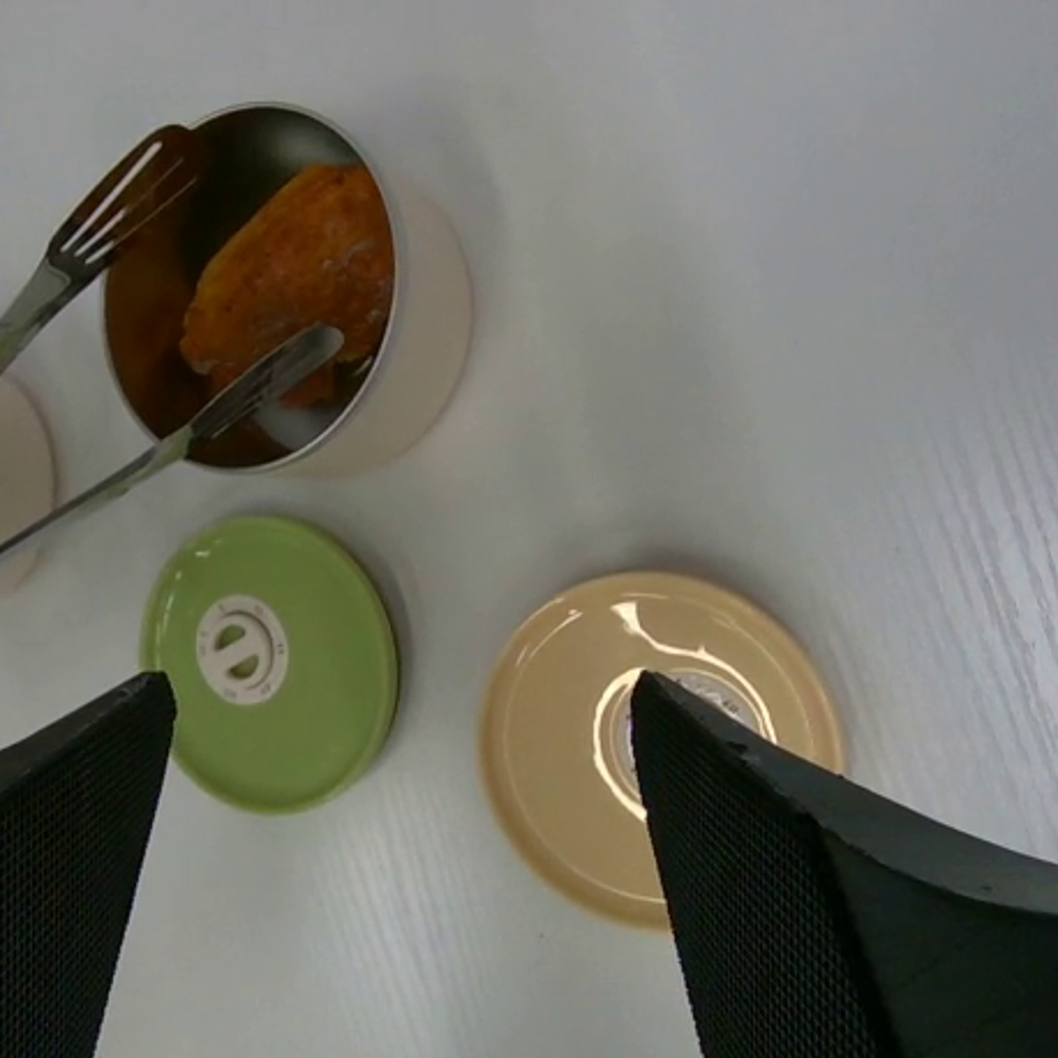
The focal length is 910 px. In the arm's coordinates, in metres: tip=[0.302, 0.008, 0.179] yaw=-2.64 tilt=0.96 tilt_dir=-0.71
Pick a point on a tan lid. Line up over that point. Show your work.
Tan lid: pixel (553, 721)
Going straight down, the gripper lands at: (618, 625)
Error right in the image: about -0.022 m
Error up in the image: about -0.032 m
Image right, in the arm's axes = (cos(yaw), sin(yaw)) = (cos(-2.64), sin(-2.64)) = (-0.877, -0.481)
Image up, in the arm's axes = (-sin(yaw), cos(yaw)) = (0.481, -0.877)
Move = error right * image right + error up * image up = -0.022 * (-0.877, -0.481) + (-0.032) * (0.481, -0.877) = (0.004, 0.039) m
Goal = tip + move = (0.302, 0.008) + (0.004, 0.039) = (0.306, 0.047) m
Distance to move = sqrt(0.004^2 + 0.039^2) = 0.039 m
Lined up to begin with (within 0.02 m)? 0.039 >= 0.02, so no
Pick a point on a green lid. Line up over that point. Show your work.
Green lid: pixel (266, 629)
Going straight down, the gripper lands at: (618, 625)
Error right in the image: about -0.135 m
Error up in the image: about -0.007 m
Image right, in the arm's axes = (cos(yaw), sin(yaw)) = (cos(-2.64), sin(-2.64)) = (-0.877, -0.481)
Image up, in the arm's axes = (-sin(yaw), cos(yaw)) = (0.481, -0.877)
Move = error right * image right + error up * image up = -0.135 * (-0.877, -0.481) + (-0.007) * (0.481, -0.877) = (0.115, 0.071) m
Goal = tip + move = (0.302, 0.008) + (0.115, 0.071) = (0.417, 0.079) m
Distance to move = sqrt(0.115^2 + 0.071^2) = 0.135 m
Lined up to begin with (within 0.02 m)? 0.135 >= 0.02, so no
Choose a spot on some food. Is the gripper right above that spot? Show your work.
Food: pixel (308, 264)
Going straight down, the gripper lands at: (618, 625)
Error right in the image: about -0.086 m
Error up in the image: about 0.112 m
Image right, in the arm's axes = (cos(yaw), sin(yaw)) = (cos(-2.64), sin(-2.64)) = (-0.877, -0.481)
Image up, in the arm's axes = (-sin(yaw), cos(yaw)) = (0.481, -0.877)
Move = error right * image right + error up * image up = -0.086 * (-0.877, -0.481) + 0.112 * (0.481, -0.877) = (0.129, -0.057) m
Goal = tip + move = (0.302, 0.008) + (0.129, -0.057) = (0.431, -0.049) m
Distance to move = sqrt(0.129^2 + (-0.057)^2) = 0.141 m
Lined up (within 0.02 m)? 0.141 >= 0.02, so no
